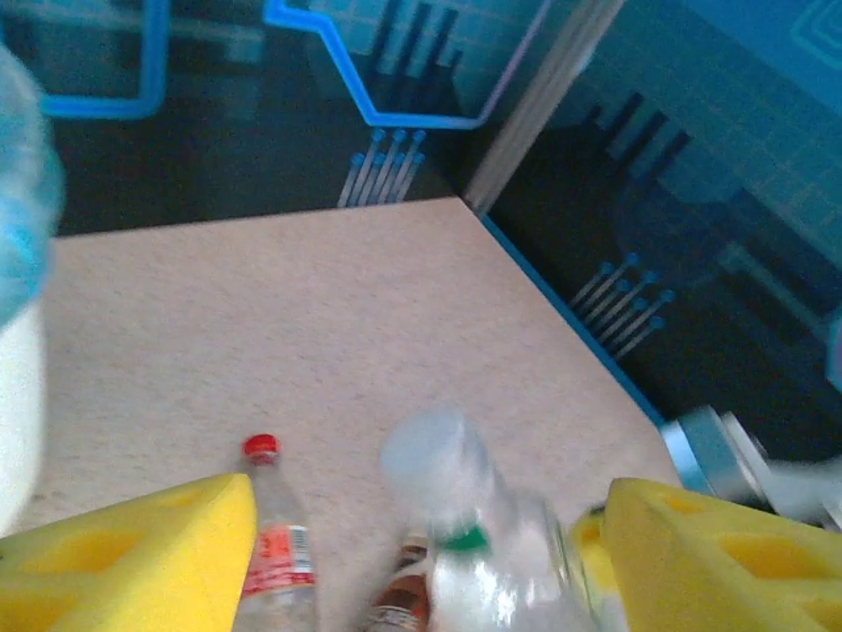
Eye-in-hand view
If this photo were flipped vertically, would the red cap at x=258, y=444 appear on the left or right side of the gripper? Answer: left
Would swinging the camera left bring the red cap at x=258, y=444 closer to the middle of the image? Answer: yes
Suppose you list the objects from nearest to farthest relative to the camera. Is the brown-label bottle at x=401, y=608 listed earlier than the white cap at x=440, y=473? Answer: no
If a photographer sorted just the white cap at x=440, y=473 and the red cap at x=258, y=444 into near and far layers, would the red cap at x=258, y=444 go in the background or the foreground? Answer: the background
